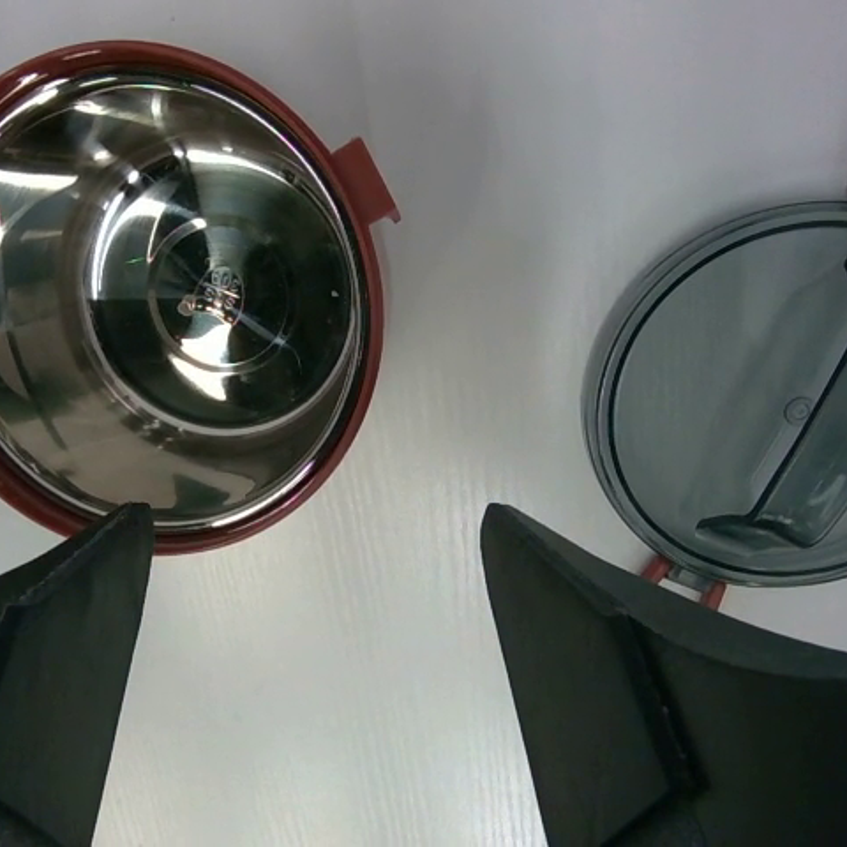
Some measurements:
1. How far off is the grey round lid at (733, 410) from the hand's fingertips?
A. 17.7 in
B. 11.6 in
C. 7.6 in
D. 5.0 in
C
